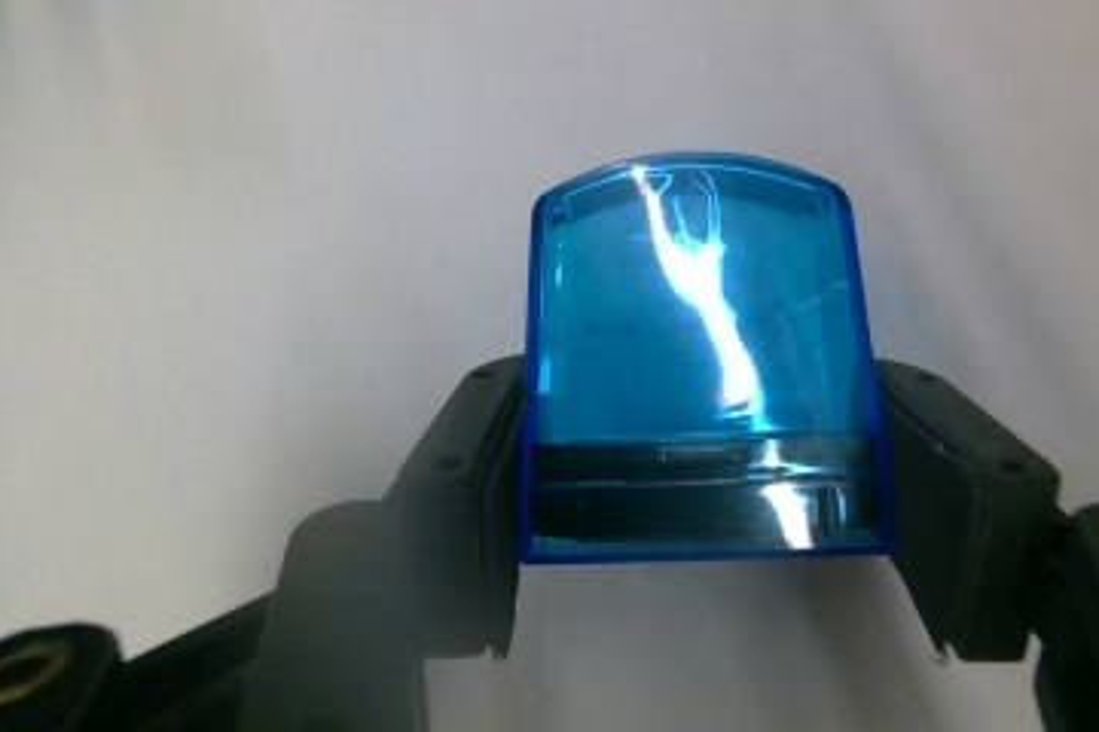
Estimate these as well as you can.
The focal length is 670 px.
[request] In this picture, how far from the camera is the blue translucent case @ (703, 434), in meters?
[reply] 0.080
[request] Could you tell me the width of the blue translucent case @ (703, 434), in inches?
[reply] 1.7
